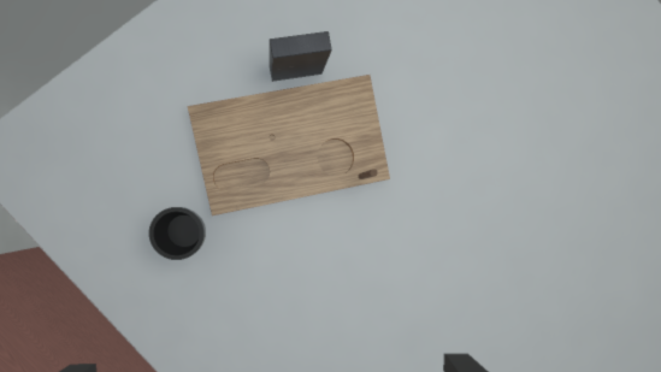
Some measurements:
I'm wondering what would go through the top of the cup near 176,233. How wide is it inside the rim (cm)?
4.3 centimeters.

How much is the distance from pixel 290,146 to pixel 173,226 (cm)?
15.0 centimeters.

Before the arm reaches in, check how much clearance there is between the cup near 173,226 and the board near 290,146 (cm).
1.0 centimeters.

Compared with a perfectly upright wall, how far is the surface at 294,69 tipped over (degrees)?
0°.

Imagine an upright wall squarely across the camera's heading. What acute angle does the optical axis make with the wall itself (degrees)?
9°.

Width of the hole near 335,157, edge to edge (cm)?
4.1 centimeters.

